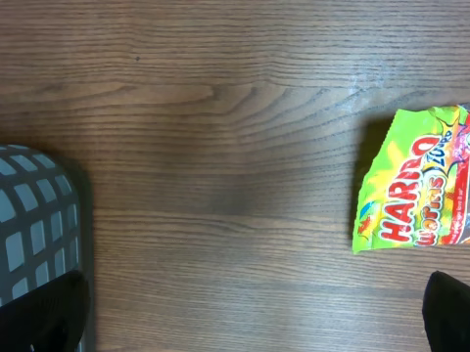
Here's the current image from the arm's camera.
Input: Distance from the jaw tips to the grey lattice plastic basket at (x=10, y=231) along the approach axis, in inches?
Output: About 4 inches
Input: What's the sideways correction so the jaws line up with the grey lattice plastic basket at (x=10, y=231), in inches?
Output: Left: 6 inches
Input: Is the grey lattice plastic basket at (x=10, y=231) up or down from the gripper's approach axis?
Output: Down
